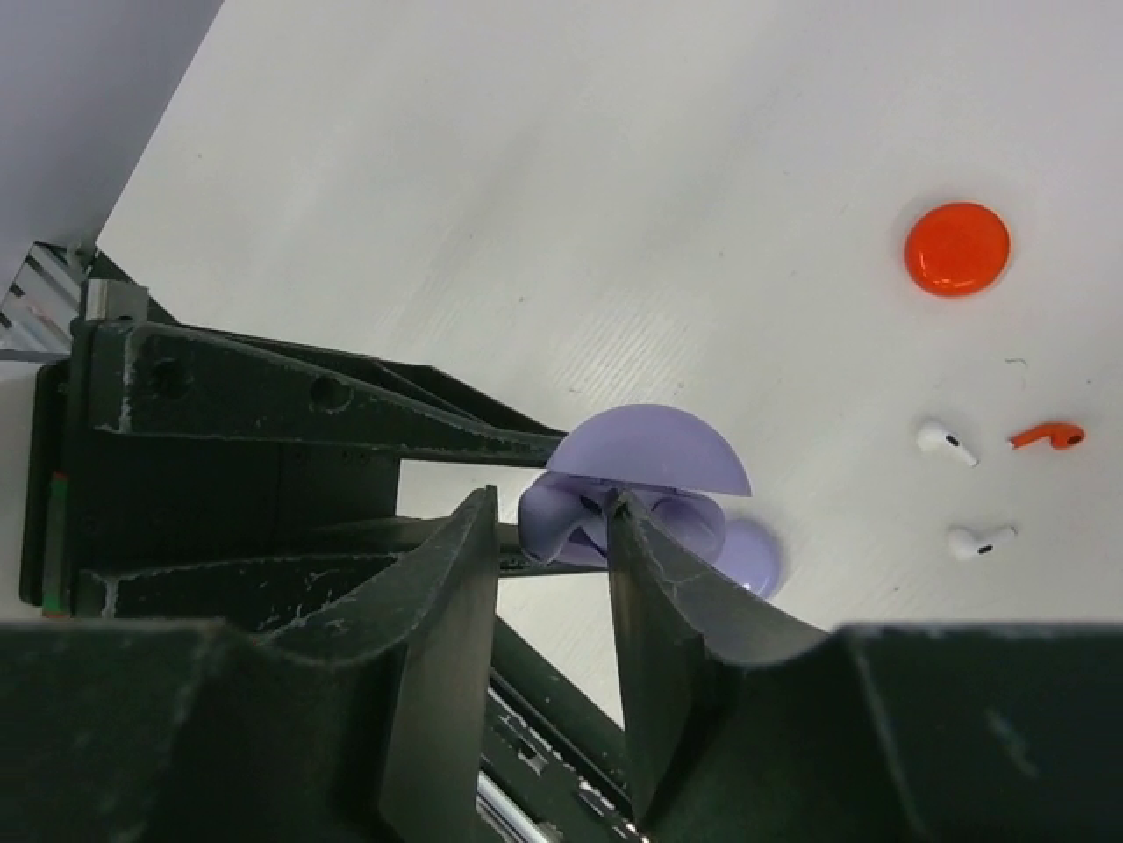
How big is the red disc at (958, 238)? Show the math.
Actual size ≈ 4.8 cm
Endpoints: (958, 202), (958, 295)
Size in pixels = 295 − 202 = 93 px
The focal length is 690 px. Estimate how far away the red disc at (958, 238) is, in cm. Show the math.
Depth = focal length × actual size / size in pixels = 690 × 4.8 / 93 = 35.6 cm
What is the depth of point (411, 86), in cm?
47.1
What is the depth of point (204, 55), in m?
0.527
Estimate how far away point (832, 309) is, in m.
0.387
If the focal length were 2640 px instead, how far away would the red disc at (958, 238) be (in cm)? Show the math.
Depth = focal length × actual size / size in pixels = 2640 × 4.8 / 93 = 136.3 cm
